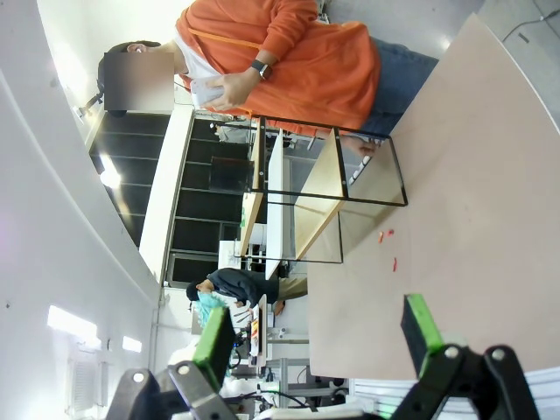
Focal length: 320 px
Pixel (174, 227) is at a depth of 5.77 m.
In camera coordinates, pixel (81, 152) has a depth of 2.27 m.
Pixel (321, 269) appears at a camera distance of 1.22 m.
